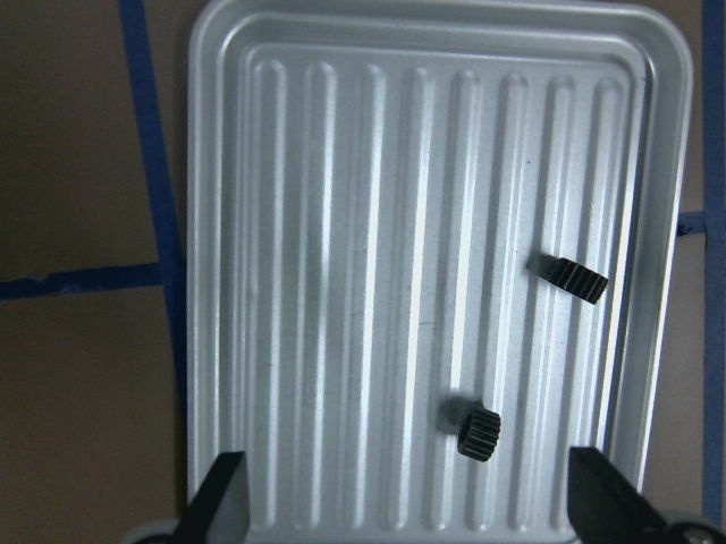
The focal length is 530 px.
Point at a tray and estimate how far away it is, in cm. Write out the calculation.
Position in the image: (394, 153)
Edge pixels: (190, 272), (668, 272)
Size in the image = 668 - 190 = 478 px
True size ≈ 20.4 cm
Depth = focal length * true size / size in the image = 530 * 20.4 / 478 = 22.6 cm
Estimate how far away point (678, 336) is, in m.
0.242
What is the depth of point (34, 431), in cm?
23.4
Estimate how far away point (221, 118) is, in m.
0.217
